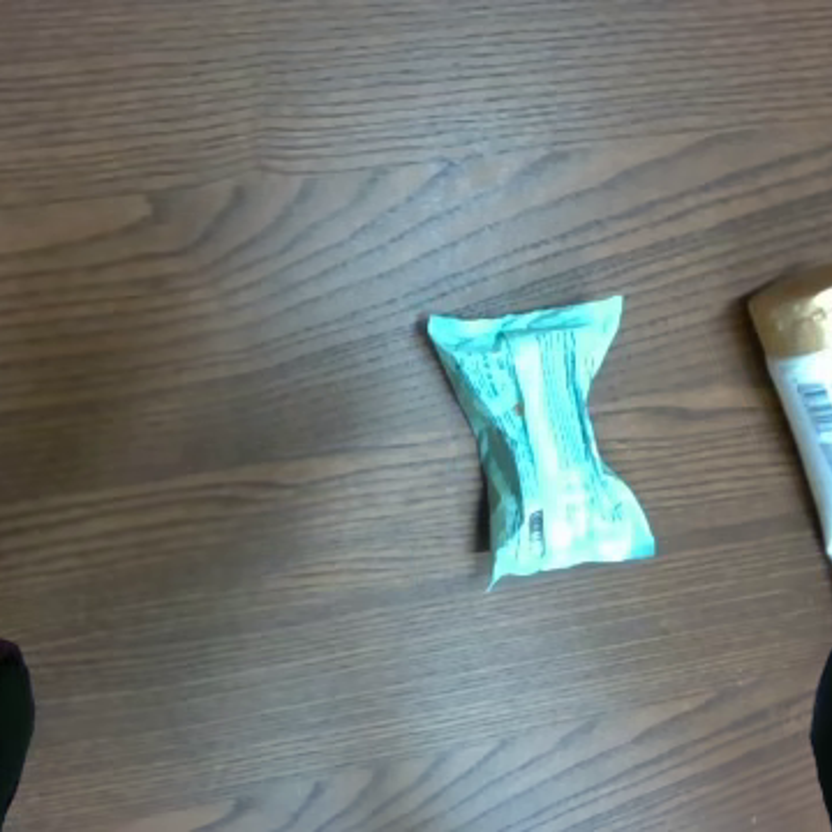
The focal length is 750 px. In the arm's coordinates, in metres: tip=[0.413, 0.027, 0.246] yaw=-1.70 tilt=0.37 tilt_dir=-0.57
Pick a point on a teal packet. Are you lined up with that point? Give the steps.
Teal packet: pixel (518, 359)
Where the gripper would land: (318, 424)
Error right in the picture ≈ 0.088 m
Error up in the picture ≈ 0.032 m
Picture right, in the arm's axes = (cos(yaw), sin(yaw)) = (cos(-1.70), sin(-1.70)) = (-0.129, -0.992)
Picture up, in the arm's axes = (-sin(yaw), cos(yaw)) = (0.992, -0.129)
Move = error right · picture right + error up · picture up = 0.088 · (-0.129, -0.992) + 0.032 · (0.992, -0.129) = (0.020, -0.091) m
New position = tip + move = (0.413, 0.027) + (0.020, -0.091) = (0.433, -0.064) m
Length of the move = √(0.020² + (-0.091)²) = 0.093 m
Lined up (within 0.02 m)? 0.093 ≥ 0.02, so no
